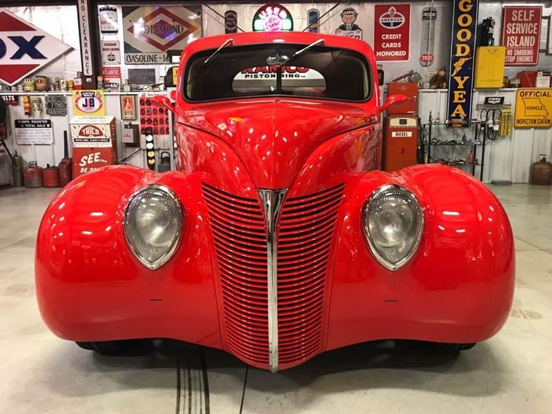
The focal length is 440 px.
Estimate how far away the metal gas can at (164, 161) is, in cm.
800.0
